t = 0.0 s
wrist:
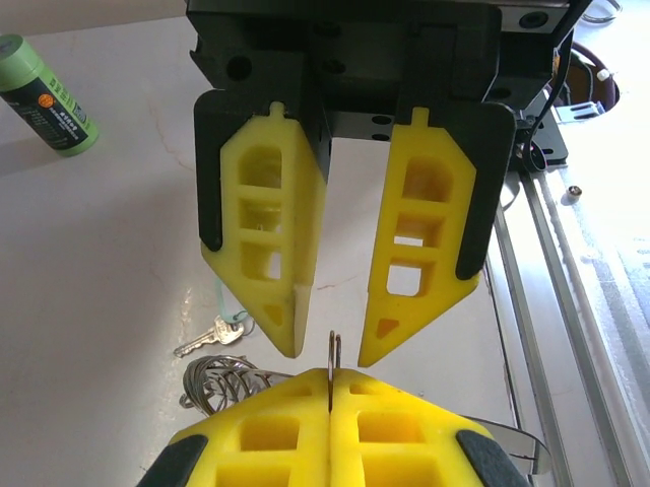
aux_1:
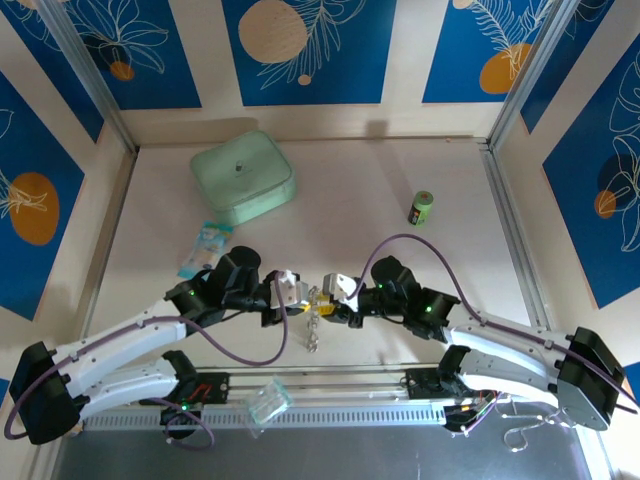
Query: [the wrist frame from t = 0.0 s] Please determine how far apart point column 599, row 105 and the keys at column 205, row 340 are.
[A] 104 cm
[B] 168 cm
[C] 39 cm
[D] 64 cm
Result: [C]
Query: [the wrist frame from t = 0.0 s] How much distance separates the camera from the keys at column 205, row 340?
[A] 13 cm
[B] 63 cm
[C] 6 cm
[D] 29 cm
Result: [D]
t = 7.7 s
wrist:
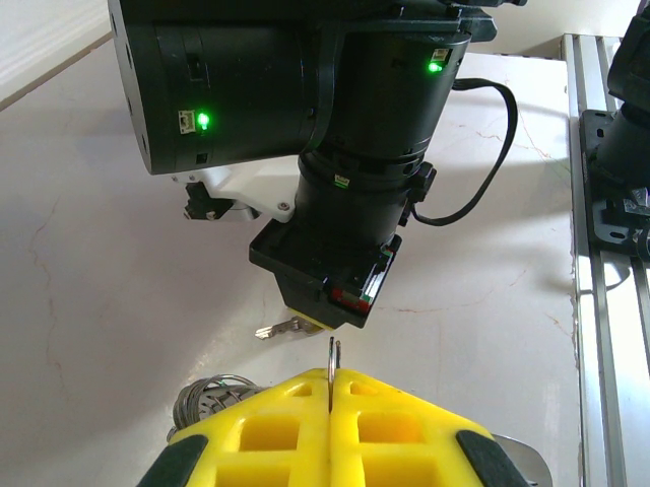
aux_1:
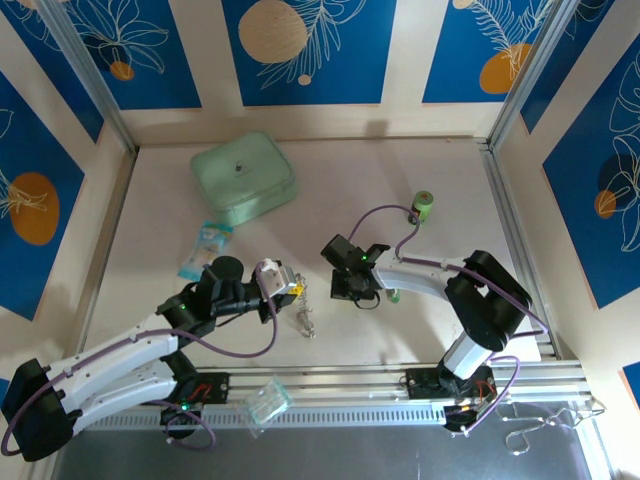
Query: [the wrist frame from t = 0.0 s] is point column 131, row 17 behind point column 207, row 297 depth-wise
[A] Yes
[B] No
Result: [A]
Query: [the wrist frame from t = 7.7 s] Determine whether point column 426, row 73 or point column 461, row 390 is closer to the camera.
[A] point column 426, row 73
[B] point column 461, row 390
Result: [A]
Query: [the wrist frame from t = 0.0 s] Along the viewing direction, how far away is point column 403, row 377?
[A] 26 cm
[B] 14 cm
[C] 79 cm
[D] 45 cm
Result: [A]
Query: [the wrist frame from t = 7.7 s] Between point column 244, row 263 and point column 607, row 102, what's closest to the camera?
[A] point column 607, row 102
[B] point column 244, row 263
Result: [B]
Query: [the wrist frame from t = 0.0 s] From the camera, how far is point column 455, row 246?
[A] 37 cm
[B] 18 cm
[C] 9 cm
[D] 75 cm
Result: [C]
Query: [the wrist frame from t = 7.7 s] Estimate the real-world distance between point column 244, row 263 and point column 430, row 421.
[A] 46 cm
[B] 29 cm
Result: [B]
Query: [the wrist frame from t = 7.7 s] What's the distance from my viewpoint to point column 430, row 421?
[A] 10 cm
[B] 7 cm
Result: [B]
